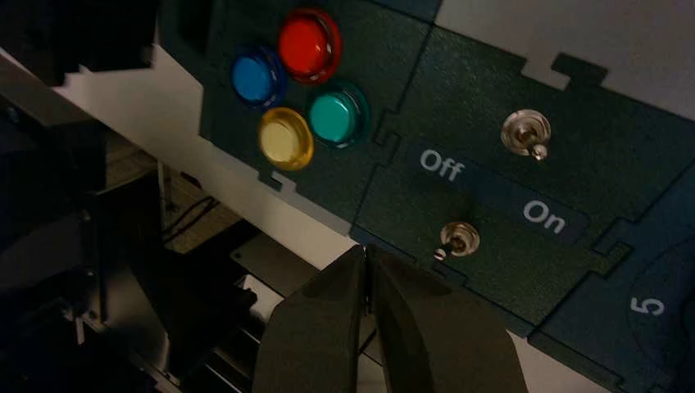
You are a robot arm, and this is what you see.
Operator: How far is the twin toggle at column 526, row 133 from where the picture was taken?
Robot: 13.3 cm or so.
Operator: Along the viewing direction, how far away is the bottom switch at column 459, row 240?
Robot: The camera is 15.7 cm from the bottom switch at column 459, row 240.
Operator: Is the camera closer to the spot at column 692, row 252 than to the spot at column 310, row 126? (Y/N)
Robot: Y
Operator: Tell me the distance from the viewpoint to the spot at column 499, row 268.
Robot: Roughly 15.8 cm from the viewpoint.
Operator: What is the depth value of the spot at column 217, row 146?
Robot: Roughly 21.1 cm.
